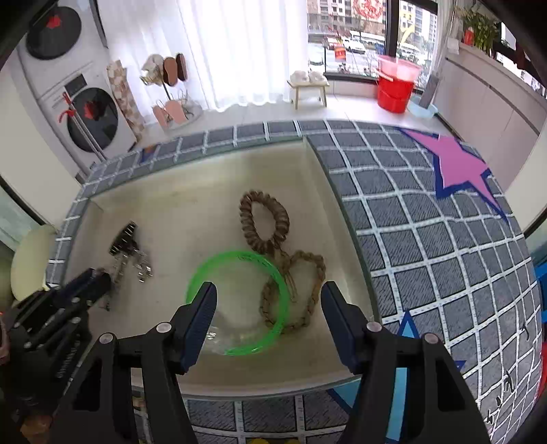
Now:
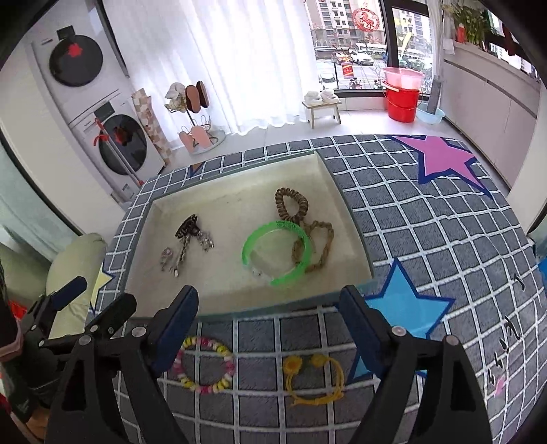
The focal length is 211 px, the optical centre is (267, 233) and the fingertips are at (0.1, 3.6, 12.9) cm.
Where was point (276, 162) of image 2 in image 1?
[248, 149]
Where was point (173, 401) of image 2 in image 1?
out of view
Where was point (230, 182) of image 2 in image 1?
[185, 174]
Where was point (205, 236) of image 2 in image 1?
[144, 257]
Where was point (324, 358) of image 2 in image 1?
[299, 442]
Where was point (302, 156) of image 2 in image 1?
[285, 143]
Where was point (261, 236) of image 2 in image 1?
[216, 268]
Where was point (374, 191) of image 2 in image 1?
[382, 204]
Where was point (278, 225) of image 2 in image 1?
[242, 256]
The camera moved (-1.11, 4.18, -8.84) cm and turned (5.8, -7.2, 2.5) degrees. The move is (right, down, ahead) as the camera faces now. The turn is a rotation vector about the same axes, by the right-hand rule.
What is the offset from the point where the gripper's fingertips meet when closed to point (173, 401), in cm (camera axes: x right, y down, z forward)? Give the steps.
Match in image 1: out of view, so can't triangulate
Depth by eye ~ 15.4 cm
Right of the camera ~ -10.1 cm
Down from the camera ~ 18.2 cm
Offset = (right, down, depth) - fingertips = (-10.1, 18.2, 15.4) - (0.1, 3.6, 12.9) = (-10.2, 14.6, 2.5) cm
Between the fingers? no
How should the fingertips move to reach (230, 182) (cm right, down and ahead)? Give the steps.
Match in image 1: (185, 174)
Lens distortion: small
Without the rotation = (185, 174) rotated by (-5.8, 7.2, -2.5) degrees = (214, 201)
Disparity in y = 201 - 182 = 19 px
Pixels from centre = 201 - 233 = -32 px
Depth = (focal length * move down - pixels from centre * move ahead) / disparity = (211 * 4.18 - (-32) * (-8.84)) / 19 = (881.98 - 282.88) / 19 = 599.1 / 19 = 31.5 cm
Right of the camera ~ -5.7 cm
Down from the camera ~ -7.8 cm
Offset = (right, down, depth) - fingertips = (-5.7, -7.8, 31.5) - (0.1, 3.6, 12.9) = (-5.8, -11.4, 18.6) cm
Between the fingers? no
